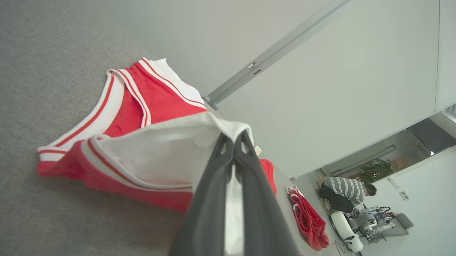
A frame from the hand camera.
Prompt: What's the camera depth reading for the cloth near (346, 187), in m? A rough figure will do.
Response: around 2.4 meters

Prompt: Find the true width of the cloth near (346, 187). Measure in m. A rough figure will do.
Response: around 0.3 meters

